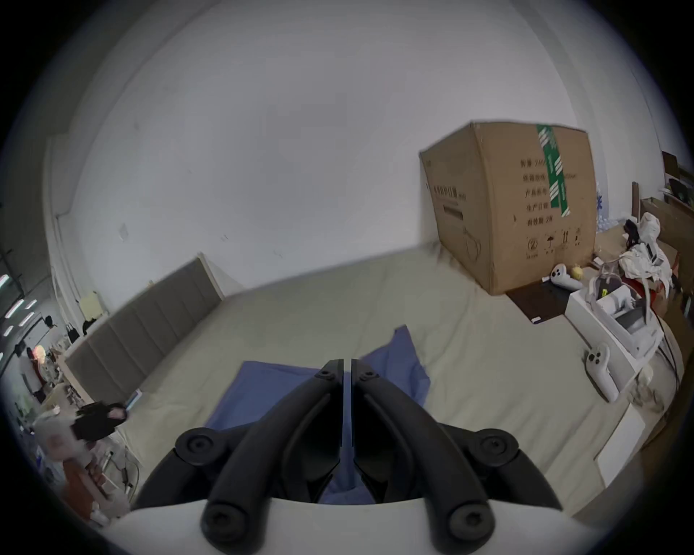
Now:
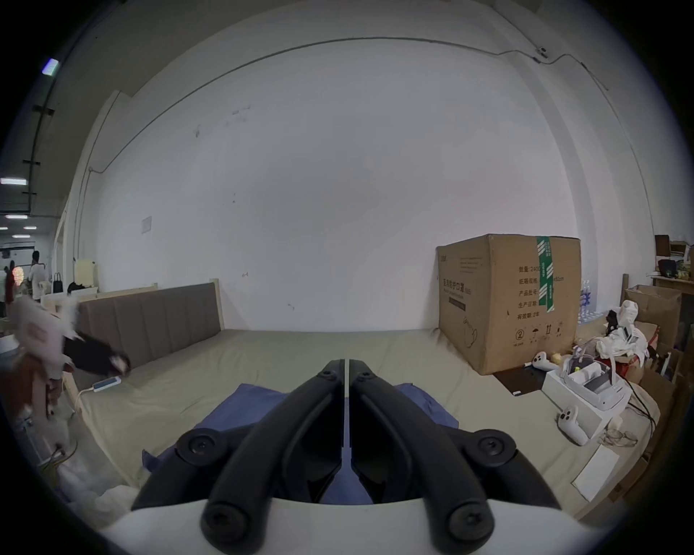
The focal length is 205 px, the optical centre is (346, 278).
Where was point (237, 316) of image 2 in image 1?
[231, 281]
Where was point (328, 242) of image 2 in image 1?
[295, 177]
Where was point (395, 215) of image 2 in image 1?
[361, 127]
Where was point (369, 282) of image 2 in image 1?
[351, 206]
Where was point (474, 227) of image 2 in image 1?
[458, 123]
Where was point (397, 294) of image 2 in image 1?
[385, 213]
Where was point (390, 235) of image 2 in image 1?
[361, 150]
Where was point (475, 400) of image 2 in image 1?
[487, 332]
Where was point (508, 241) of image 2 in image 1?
[499, 128]
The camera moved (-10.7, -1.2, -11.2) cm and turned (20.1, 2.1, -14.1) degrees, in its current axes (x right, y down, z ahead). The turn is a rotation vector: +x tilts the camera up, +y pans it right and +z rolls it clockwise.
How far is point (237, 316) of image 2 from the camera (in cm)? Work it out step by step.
In image 1: (231, 281)
Lens distortion: too large to triangulate
Estimated depth ~ 135.0 cm
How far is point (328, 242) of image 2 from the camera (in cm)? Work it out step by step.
In image 1: (295, 177)
Lens distortion: too large to triangulate
Estimated depth ~ 123.5 cm
